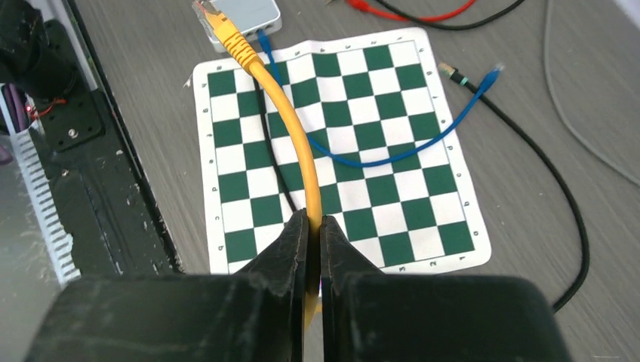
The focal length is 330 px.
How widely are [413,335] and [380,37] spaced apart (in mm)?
491

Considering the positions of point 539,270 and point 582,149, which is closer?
point 539,270

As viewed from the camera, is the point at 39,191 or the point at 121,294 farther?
the point at 39,191

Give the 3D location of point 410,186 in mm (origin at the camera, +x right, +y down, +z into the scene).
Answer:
(111, 6, 413)

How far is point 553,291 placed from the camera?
0.382m

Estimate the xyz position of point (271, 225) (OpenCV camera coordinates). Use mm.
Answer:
(-62, 53, 403)

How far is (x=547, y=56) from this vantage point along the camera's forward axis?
447mm

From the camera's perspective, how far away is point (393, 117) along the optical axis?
1.424 ft

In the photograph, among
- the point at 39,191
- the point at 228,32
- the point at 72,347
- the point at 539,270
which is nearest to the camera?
the point at 72,347

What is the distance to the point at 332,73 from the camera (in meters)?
0.450

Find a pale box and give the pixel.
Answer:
(243, 13)

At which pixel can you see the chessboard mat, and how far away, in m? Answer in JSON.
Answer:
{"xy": [249, 226], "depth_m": 0.403}

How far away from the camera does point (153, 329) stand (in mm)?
31

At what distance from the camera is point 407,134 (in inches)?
16.86

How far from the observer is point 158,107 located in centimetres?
44.3

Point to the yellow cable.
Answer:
(296, 143)

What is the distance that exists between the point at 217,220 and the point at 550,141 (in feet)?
1.451

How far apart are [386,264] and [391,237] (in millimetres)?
32

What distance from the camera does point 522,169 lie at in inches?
16.43

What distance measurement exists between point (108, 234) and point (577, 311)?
1.874ft
